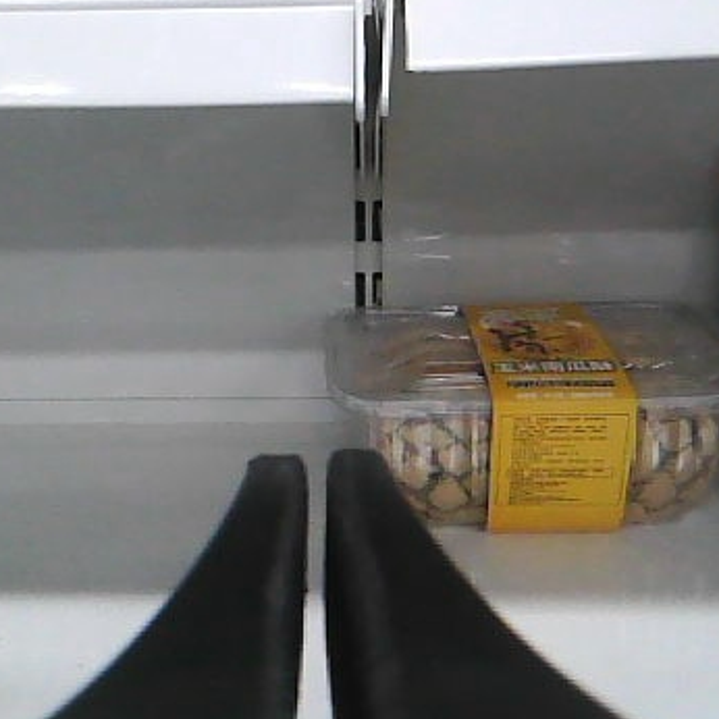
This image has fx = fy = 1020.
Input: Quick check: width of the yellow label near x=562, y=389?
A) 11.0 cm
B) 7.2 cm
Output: B
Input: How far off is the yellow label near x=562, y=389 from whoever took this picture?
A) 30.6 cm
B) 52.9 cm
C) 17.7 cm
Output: B
